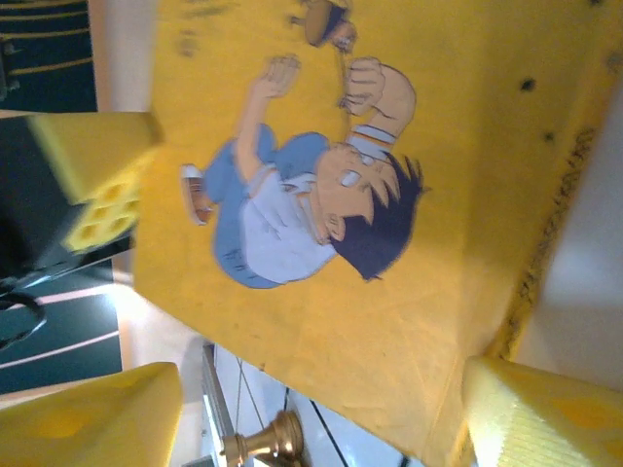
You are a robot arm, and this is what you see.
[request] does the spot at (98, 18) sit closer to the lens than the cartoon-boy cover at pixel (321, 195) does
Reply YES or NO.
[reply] NO
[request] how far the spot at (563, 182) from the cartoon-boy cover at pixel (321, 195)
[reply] around 0.062 meters
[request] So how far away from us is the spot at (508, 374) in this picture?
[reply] around 0.078 meters
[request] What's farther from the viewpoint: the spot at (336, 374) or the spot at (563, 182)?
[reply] the spot at (336, 374)
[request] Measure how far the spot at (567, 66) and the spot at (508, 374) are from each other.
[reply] around 0.063 meters
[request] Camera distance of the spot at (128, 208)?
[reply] around 0.169 meters
